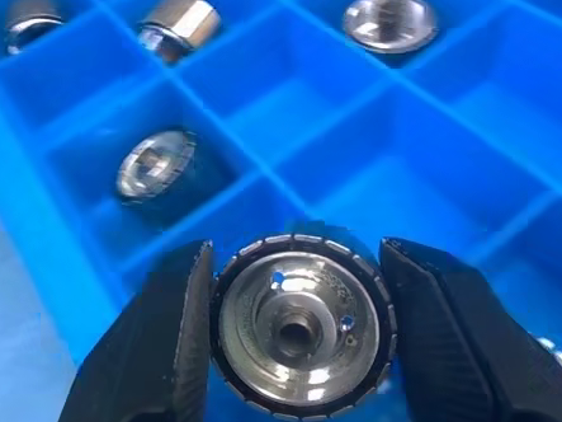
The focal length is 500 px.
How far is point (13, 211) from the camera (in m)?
0.141
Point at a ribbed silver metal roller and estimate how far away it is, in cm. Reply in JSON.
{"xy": [301, 313], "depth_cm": 8.8}
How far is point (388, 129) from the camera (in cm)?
16.0
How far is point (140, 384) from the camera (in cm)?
5.9
